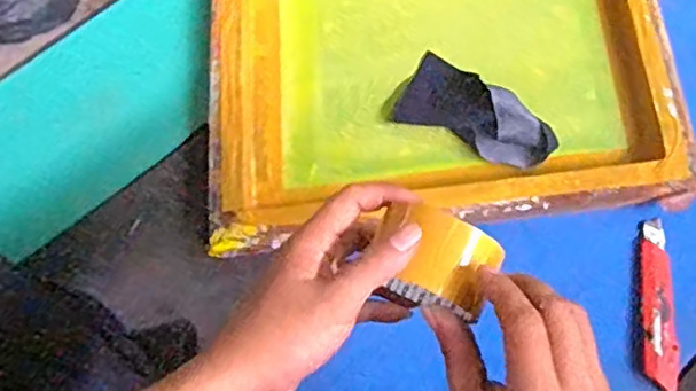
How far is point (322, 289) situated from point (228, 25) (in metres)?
0.41

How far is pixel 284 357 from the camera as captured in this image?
0.40m

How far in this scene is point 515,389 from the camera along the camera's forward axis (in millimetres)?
363

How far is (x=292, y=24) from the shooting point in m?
0.74

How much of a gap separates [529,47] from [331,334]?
1.427 ft

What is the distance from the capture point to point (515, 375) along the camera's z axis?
14.37 inches

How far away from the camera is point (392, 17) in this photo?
74.5 cm

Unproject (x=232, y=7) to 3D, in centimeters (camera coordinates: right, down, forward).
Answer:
(-11.5, -19.7, 73.5)

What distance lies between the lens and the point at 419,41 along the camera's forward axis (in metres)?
0.74

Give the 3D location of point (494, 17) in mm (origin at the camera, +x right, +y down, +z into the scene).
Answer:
(161, -195, 726)

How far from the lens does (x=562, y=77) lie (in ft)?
2.28

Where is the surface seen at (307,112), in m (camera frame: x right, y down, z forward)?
(-0.037, -0.087, 0.727)

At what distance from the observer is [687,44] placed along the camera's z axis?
26.68 inches

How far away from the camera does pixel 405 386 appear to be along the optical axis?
0.61 m
